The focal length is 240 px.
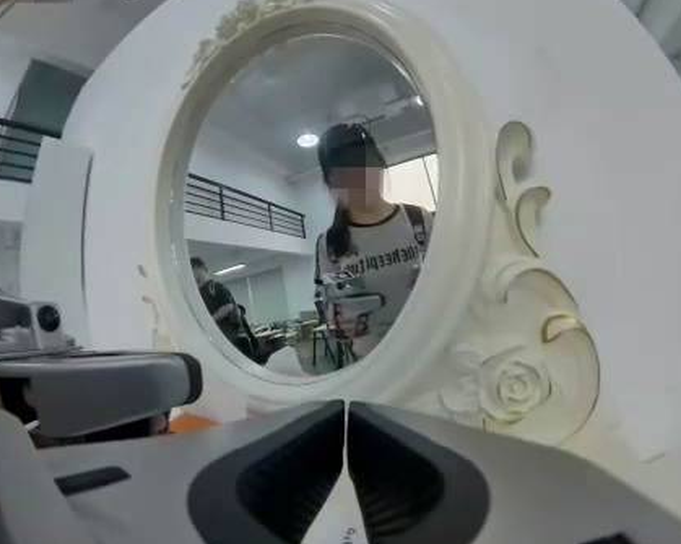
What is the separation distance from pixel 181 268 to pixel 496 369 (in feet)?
1.531

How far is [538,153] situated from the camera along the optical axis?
6.62 inches

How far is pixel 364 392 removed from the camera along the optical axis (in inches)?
8.55

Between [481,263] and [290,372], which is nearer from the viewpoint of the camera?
[481,263]

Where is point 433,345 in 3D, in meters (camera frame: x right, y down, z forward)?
(0.078, 0.062, 0.194)

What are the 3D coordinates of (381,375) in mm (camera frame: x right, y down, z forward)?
(37, 95, 211)

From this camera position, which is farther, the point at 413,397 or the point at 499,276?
the point at 413,397

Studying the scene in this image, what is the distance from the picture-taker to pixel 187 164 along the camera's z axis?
1.312ft

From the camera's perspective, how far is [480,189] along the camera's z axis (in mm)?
177

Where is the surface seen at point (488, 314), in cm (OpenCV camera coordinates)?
(12.3, 3.5, 18.3)

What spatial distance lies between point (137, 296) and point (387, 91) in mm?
552

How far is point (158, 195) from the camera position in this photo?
1.229 ft

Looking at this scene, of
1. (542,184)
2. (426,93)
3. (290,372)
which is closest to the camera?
(542,184)

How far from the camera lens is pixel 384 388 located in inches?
8.28

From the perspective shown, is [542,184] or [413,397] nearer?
[542,184]

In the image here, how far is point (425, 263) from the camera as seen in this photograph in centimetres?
20.1

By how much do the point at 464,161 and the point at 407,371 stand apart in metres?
0.188

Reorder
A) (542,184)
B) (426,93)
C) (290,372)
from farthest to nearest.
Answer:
(290,372) → (426,93) → (542,184)

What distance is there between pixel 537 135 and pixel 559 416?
257mm

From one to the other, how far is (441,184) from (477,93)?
0.096 m

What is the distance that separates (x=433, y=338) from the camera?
194 millimetres

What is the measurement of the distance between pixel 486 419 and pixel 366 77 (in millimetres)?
399

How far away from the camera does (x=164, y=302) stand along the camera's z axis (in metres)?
0.356
